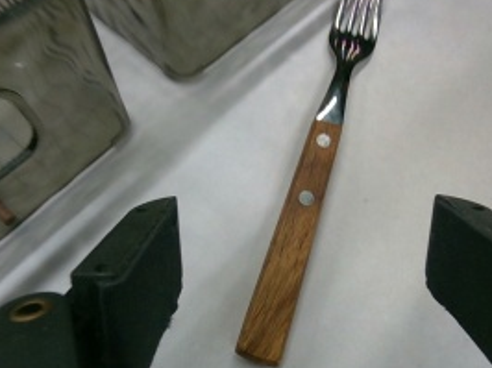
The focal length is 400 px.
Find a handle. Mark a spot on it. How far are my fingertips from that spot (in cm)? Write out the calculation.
Where the fingertips would meet: at (307, 221), depth ~ 11.4 cm
Handle: at (261, 343), depth ~ 13.5 cm
Ahead = object depth - fingertip depth = 13.5 - 11.4 = 2.1 cm
Right of the fingertips ~ -1.4 cm
Down from the fingertips ~ 4.3 cm
Distance = sqrt(ahead**2 + right**2 + down**2) = sqrt(2.1**2 + (-1.4)**2 + 4.3**2) = 5.0 cm
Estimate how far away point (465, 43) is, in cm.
21.4
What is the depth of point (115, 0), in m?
0.169
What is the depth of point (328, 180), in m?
0.160
